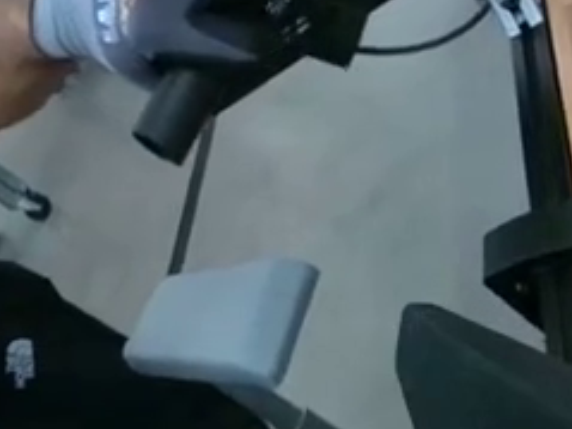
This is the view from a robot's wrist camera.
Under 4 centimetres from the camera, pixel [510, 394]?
No

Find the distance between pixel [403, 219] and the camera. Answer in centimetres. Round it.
181

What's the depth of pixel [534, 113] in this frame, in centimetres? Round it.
42

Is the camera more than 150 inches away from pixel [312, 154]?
No

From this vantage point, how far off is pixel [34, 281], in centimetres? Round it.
92

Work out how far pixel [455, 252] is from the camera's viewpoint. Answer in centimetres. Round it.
164

